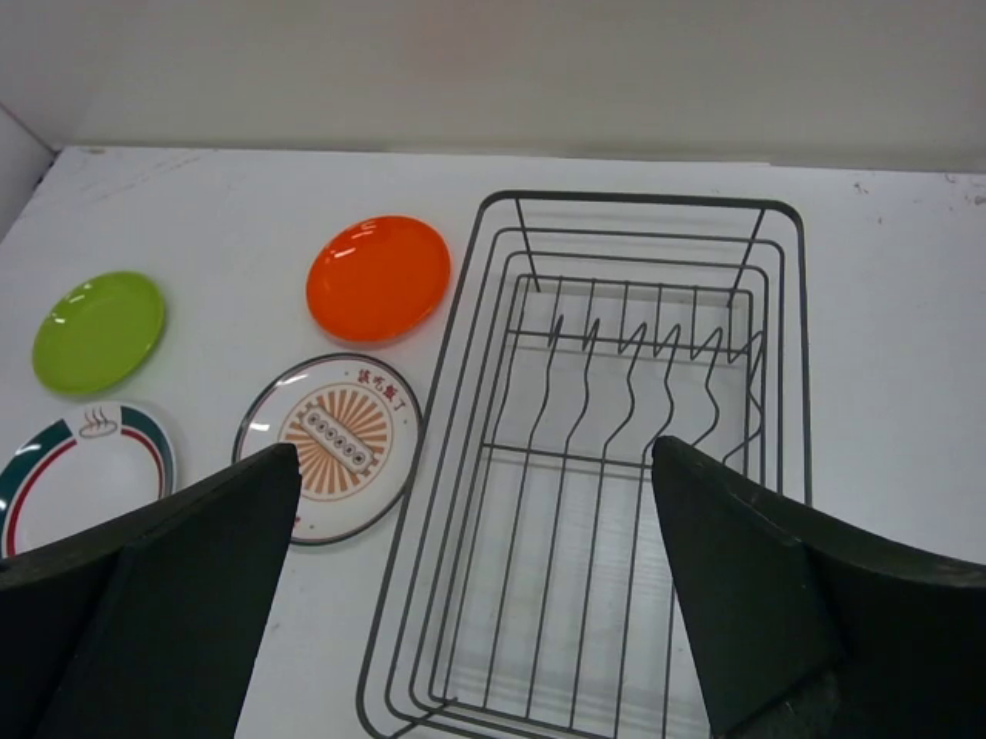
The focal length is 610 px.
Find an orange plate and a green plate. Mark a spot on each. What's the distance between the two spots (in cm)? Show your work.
Orange plate: pixel (378, 277), depth ≈ 62.4 cm
Green plate: pixel (103, 327), depth ≈ 66.2 cm
Difference across the image ≈ 31.3 cm
Depth difference = 66.2 − 62.4 = 3.8 cm
Total distance = √(difference across the image² + depth difference²) = √(31.3² + 3.8²) = 31.5 cm
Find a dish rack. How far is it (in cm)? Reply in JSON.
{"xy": [618, 322], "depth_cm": 55.8}
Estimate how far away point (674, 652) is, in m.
0.43
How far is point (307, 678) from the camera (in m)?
0.47
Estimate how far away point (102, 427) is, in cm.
59.2
